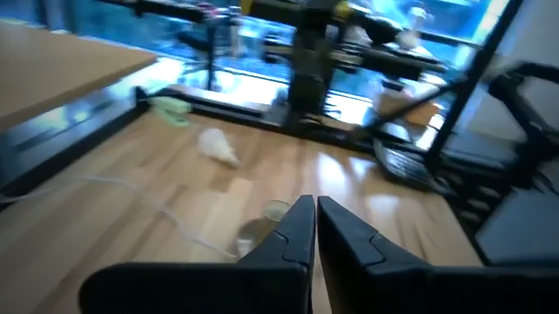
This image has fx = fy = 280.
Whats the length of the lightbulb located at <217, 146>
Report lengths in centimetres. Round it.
~8 cm.
